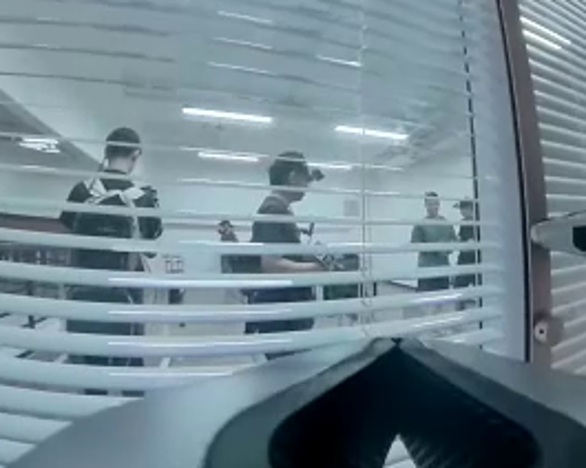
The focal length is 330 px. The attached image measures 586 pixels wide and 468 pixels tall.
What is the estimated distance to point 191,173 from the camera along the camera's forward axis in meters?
0.227

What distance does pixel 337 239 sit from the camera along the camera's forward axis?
0.247m

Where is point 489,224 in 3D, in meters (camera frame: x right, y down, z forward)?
(0.175, -0.005, 0.265)

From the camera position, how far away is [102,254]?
222 millimetres

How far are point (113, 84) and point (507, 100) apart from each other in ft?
1.120

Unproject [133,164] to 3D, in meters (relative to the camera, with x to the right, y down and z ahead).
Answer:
(-0.107, -0.043, 0.221)

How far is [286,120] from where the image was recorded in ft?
0.778

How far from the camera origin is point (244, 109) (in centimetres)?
23.2

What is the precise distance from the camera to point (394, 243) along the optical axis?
25.4 centimetres

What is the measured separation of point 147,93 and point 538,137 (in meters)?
0.351

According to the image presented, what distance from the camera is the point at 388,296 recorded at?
0.830ft

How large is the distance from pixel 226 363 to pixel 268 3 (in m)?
0.268

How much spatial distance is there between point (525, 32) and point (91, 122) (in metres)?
0.427

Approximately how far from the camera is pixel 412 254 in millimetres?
256

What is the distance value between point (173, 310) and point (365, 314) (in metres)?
0.135

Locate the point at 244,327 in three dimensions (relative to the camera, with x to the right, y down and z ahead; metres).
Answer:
(-0.034, 0.064, 0.235)

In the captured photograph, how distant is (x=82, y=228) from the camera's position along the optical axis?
8.60 inches

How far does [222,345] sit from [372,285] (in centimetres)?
11.5
